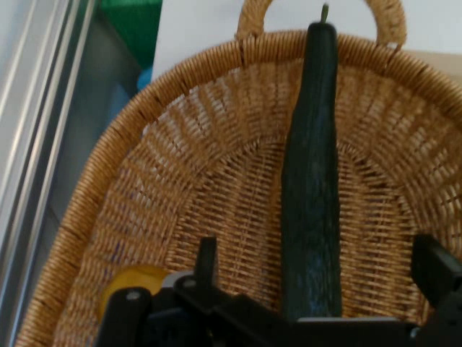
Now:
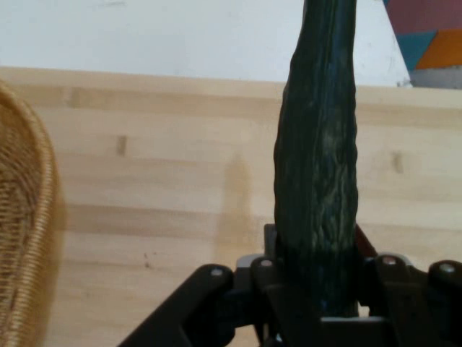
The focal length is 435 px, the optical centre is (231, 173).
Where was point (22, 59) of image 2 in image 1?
[361, 37]
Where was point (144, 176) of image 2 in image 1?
out of view
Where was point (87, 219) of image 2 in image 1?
out of view
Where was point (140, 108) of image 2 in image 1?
out of view
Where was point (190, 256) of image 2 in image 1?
out of view
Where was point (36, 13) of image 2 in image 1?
out of view
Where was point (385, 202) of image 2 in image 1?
out of view
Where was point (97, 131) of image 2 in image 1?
out of view
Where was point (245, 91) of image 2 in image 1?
out of view
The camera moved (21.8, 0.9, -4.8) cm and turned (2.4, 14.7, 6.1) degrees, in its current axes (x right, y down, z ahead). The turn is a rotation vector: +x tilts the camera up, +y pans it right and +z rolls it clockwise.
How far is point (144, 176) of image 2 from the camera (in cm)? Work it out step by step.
In image 1: out of view, so can't triangulate
Depth ≈ 38.9 cm
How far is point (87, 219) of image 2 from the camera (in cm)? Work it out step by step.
In image 1: out of view, so can't triangulate
Depth ≈ 37.1 cm
